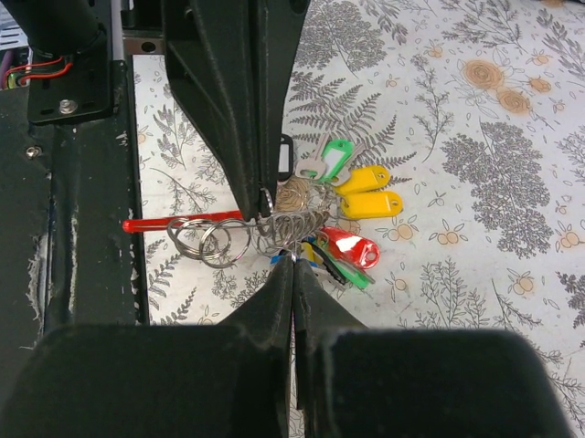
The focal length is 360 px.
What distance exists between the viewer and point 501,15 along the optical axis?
0.388 m

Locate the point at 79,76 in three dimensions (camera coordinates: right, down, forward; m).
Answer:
(-0.198, -0.135, 0.324)

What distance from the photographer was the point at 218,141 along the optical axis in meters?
0.154

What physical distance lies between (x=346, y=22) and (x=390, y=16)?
50 millimetres

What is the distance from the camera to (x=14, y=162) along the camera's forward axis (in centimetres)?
29.0

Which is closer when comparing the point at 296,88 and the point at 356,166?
the point at 356,166

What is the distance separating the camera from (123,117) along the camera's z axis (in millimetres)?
317

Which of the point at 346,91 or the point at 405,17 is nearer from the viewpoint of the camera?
the point at 346,91

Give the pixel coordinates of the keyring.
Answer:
[290,224]

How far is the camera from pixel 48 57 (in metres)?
0.330

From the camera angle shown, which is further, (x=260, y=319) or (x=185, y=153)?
(x=185, y=153)

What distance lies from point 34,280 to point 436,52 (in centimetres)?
40.7

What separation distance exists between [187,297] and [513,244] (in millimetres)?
246

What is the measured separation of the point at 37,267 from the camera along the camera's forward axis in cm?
25.3

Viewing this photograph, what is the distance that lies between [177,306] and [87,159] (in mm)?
152

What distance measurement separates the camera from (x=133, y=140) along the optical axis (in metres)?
0.306

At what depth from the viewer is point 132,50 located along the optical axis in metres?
0.158

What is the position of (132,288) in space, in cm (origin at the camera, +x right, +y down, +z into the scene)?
(-11.6, 4.7, 25.2)
